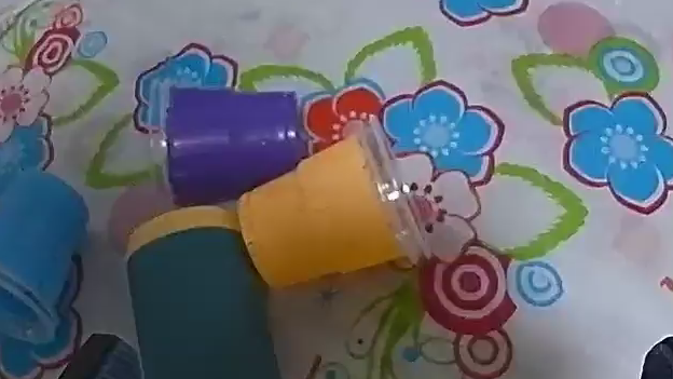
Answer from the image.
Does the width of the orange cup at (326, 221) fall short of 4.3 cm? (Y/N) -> N
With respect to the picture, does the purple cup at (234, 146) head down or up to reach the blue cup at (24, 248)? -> down
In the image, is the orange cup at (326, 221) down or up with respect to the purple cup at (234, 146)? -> down
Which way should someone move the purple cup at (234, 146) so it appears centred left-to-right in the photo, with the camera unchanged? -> right
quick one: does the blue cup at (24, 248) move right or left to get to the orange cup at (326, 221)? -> right
